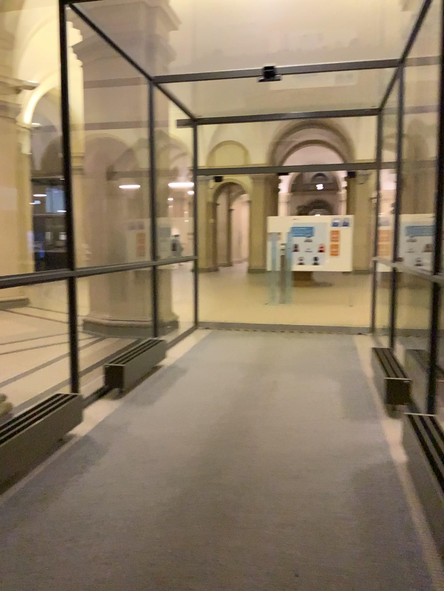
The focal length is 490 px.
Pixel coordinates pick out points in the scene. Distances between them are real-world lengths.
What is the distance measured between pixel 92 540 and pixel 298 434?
5.51ft

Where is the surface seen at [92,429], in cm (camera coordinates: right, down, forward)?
(-93, 102, 358)

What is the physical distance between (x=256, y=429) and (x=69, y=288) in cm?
178

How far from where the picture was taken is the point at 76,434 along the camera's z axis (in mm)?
3496

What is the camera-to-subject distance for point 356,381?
15.4 ft

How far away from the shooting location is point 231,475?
288 centimetres

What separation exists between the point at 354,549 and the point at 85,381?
3.08 m

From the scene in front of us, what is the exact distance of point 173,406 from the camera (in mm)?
4109

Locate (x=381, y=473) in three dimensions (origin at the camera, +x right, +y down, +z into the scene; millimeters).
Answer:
(942, 1084, 2896)

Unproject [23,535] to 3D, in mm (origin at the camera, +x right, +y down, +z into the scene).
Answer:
(-922, 1150, 2297)

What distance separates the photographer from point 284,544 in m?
2.23

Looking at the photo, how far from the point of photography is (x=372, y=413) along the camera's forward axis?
3854 millimetres

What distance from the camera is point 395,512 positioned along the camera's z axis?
8.16ft

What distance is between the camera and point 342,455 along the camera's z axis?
10.4 feet

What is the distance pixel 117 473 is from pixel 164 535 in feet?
2.33

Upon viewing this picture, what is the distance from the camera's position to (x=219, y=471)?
2943 mm
